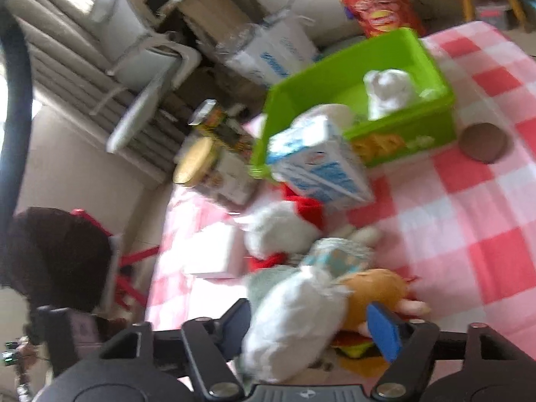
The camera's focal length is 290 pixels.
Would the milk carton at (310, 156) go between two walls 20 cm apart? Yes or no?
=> yes
